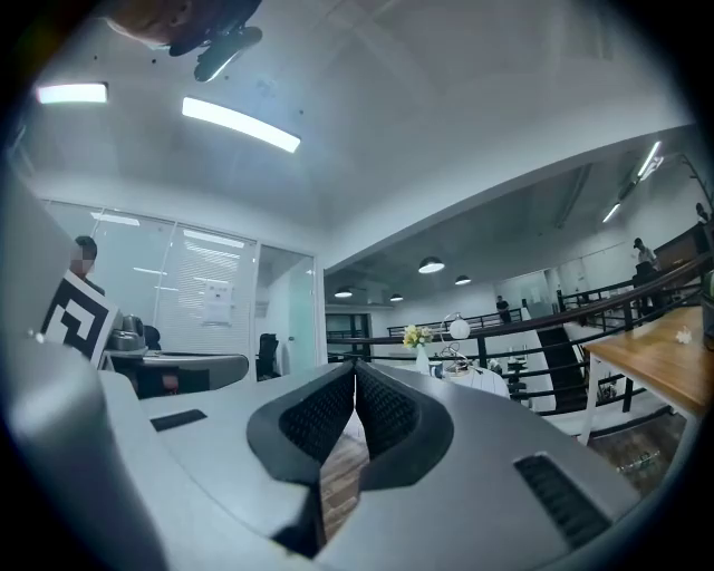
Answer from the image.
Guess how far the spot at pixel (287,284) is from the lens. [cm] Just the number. 274.7
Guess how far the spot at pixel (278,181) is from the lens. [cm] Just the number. 204.2
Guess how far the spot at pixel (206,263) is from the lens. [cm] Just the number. 157.8
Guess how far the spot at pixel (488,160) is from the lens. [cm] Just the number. 112.2
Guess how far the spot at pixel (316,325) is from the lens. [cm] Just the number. 233.8
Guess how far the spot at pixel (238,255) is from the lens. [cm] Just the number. 184.3
